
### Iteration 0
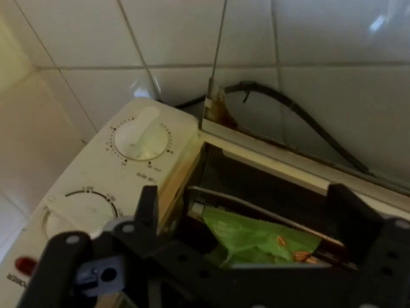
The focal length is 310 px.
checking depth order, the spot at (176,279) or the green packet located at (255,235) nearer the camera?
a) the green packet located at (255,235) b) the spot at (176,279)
b
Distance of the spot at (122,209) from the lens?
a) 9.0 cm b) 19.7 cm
b
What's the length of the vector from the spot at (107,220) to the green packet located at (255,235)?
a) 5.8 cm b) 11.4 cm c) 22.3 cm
b

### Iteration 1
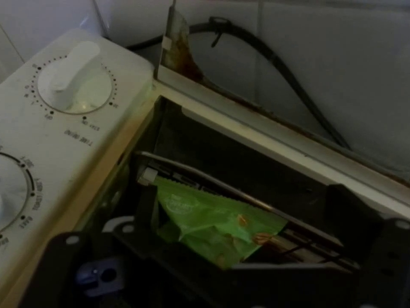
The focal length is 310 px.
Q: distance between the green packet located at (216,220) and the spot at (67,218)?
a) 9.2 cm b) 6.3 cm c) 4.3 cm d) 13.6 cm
a
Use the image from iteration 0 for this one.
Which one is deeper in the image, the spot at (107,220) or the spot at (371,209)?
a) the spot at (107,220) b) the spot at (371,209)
a

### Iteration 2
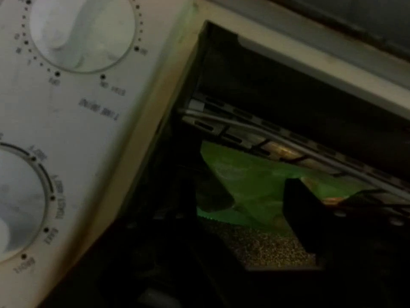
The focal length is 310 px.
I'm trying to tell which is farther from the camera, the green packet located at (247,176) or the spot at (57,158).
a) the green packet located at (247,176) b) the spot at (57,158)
a
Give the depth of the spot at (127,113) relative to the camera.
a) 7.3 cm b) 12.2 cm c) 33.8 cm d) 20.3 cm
b
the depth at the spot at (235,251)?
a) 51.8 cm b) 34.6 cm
b
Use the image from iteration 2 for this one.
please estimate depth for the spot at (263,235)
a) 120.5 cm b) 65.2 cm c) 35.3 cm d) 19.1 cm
c
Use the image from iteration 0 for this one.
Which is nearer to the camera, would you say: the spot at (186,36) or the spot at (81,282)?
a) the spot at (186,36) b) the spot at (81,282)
b

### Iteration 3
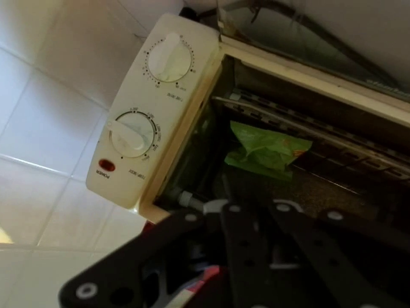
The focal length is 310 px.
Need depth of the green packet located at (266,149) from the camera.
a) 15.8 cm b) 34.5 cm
b
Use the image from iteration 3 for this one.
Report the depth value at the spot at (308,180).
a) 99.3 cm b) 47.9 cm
b
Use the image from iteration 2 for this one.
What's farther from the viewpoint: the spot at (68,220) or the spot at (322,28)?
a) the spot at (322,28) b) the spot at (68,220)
a
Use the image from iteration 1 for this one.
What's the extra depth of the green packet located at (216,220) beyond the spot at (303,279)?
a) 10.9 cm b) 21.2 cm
a
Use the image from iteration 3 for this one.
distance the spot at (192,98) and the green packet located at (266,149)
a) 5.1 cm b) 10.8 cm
b
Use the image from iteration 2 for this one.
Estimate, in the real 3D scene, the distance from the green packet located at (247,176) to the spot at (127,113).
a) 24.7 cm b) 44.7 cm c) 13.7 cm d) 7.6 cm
d
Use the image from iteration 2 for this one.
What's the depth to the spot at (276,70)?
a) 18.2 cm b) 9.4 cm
a
